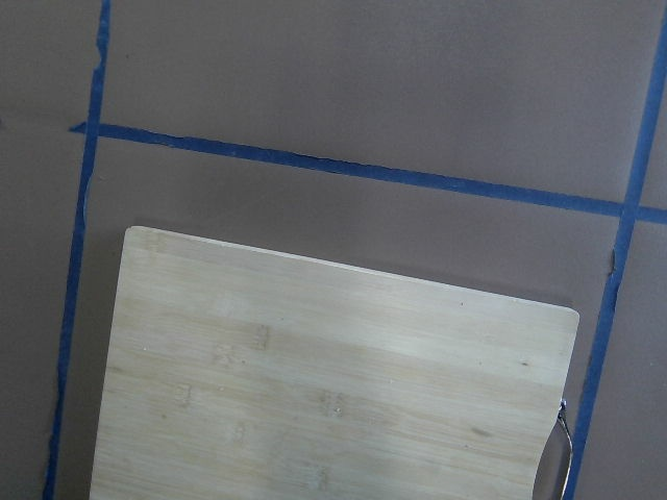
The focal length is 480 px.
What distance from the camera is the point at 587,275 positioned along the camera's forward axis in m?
0.351

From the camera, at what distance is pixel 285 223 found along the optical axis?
0.368 metres

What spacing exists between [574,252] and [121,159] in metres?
0.350

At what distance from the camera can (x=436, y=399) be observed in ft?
1.157

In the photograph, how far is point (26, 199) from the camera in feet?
1.264

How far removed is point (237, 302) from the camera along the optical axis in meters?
0.361

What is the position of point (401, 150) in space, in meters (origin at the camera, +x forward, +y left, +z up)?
(0.358, -0.050, 0.073)

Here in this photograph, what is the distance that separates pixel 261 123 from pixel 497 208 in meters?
0.188

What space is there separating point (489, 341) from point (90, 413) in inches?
12.62

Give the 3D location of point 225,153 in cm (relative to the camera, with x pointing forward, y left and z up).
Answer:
(36.9, 8.4, 7.3)

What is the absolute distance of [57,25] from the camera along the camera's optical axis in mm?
375

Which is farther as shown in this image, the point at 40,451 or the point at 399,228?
the point at 40,451

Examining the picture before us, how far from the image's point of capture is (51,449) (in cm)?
39.7

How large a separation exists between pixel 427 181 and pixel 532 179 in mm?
75

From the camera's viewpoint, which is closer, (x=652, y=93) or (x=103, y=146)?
(x=652, y=93)

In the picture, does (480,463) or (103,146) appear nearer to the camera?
(480,463)

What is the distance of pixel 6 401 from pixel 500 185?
17.01 inches

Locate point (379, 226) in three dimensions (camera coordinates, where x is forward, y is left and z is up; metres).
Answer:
(0.362, -0.034, 0.016)

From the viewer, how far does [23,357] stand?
0.394 metres

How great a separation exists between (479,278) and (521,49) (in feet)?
0.552

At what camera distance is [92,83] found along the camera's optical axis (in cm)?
37.5
